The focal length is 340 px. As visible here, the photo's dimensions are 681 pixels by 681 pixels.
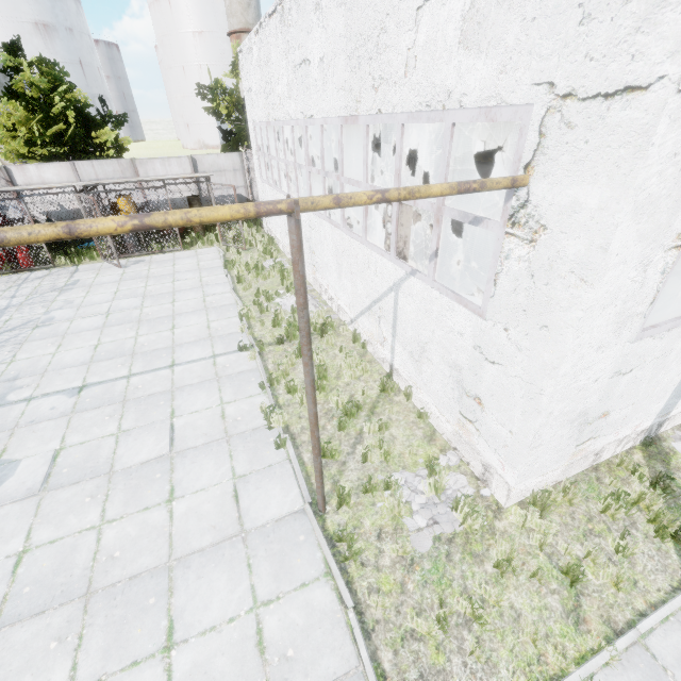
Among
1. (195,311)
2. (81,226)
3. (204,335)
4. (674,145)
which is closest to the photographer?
(81,226)

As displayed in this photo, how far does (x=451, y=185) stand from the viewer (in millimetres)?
3342

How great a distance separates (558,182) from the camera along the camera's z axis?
11.1 ft

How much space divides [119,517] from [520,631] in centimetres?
570

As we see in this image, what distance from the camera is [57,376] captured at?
8.38m

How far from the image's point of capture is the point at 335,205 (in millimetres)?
2992

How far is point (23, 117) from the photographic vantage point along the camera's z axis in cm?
1741

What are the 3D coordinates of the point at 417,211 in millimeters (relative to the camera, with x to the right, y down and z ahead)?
(1346, -2256, 5941)

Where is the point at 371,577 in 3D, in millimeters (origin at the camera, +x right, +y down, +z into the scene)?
(417, 3142, 4520)

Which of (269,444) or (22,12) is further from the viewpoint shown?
(22,12)

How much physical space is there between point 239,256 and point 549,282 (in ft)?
44.0

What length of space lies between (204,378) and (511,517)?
269 inches

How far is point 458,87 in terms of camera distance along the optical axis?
4.26 m

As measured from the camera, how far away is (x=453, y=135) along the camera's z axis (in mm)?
4633

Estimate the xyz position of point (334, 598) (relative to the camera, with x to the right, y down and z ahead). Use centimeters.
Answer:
(-7, 328, 433)

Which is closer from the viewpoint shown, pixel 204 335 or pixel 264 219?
pixel 204 335

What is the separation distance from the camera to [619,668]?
3.71 meters

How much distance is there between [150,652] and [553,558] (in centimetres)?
520

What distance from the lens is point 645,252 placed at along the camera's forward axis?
333 cm

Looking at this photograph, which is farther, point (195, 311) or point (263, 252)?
point (263, 252)

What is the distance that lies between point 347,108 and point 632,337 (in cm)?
655

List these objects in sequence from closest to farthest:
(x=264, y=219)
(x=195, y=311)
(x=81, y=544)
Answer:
(x=81, y=544) → (x=195, y=311) → (x=264, y=219)

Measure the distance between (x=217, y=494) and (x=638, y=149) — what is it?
6.60m
